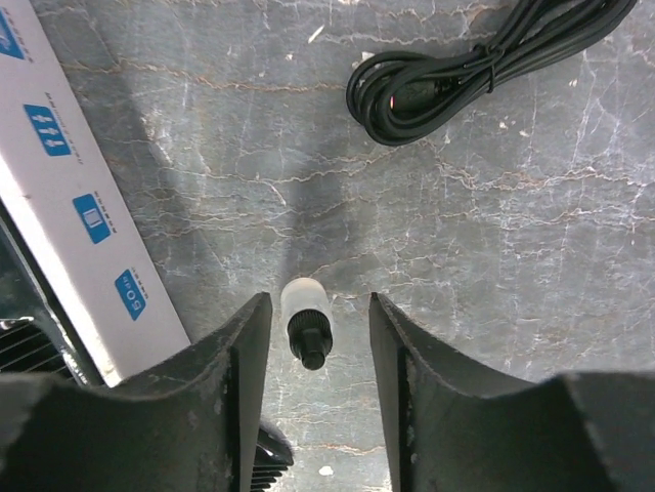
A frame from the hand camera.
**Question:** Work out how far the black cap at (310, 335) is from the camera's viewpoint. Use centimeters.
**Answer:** 13.9

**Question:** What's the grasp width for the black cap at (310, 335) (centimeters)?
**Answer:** 1.5

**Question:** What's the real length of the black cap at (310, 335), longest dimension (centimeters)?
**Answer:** 2.2

